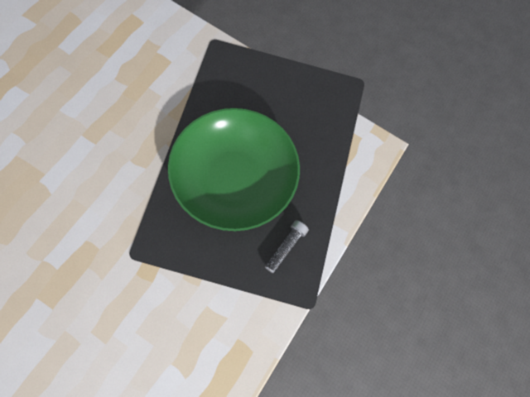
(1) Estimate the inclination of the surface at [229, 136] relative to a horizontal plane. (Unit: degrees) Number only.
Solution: 30
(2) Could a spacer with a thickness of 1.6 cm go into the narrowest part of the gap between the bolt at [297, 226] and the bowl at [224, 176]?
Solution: Yep.
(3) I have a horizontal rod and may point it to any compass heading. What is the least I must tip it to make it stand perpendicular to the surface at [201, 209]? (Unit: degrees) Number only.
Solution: 49
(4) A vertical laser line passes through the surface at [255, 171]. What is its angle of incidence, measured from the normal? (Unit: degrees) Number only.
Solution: 0
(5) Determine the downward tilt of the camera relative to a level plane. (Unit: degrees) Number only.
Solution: 73
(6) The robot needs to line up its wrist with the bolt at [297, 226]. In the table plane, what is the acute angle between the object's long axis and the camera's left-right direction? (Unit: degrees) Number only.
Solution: 53
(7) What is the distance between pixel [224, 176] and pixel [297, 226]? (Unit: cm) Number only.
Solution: 13.8
